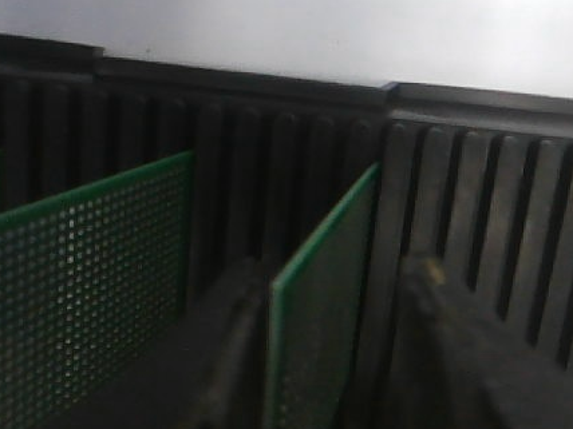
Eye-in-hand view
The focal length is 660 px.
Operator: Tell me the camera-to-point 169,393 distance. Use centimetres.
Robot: 7.0 centimeters
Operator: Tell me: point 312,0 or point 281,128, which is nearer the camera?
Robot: point 281,128
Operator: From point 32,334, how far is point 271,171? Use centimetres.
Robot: 6.5 centimeters
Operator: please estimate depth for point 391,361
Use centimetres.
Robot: 17.3 centimeters
